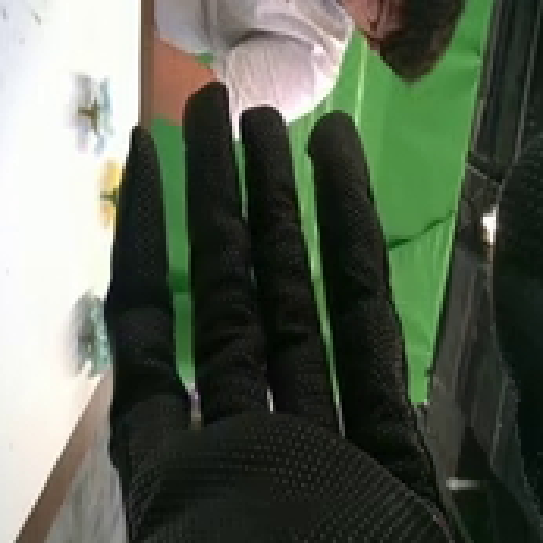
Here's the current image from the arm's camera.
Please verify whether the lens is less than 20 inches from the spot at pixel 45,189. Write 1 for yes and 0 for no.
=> 1
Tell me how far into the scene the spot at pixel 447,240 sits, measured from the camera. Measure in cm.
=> 158 centimetres
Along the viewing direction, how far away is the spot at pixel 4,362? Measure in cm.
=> 23 centimetres
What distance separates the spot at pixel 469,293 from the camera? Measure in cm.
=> 289 centimetres
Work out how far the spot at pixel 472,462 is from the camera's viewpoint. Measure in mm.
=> 2674 millimetres
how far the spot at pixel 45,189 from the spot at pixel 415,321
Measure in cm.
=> 161 centimetres
